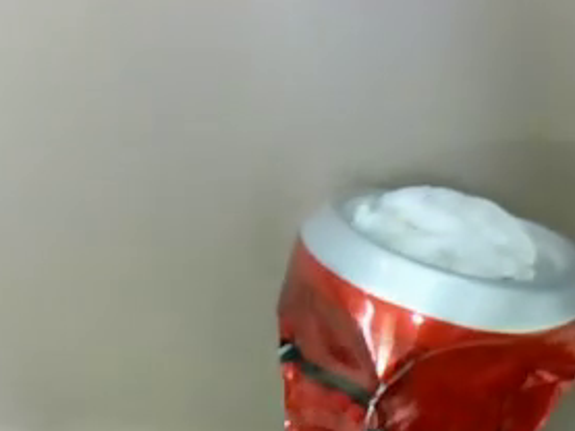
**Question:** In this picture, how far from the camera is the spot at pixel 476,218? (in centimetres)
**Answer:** roughly 11.8 centimetres

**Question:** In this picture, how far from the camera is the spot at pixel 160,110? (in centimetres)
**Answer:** roughly 15.0 centimetres

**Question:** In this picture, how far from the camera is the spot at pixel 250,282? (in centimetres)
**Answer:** roughly 16.1 centimetres

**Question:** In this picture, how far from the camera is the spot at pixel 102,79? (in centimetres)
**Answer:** roughly 15.0 centimetres

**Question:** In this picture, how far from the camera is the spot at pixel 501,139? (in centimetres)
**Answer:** roughly 14.4 centimetres

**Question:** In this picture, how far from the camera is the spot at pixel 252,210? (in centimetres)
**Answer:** roughly 15.5 centimetres

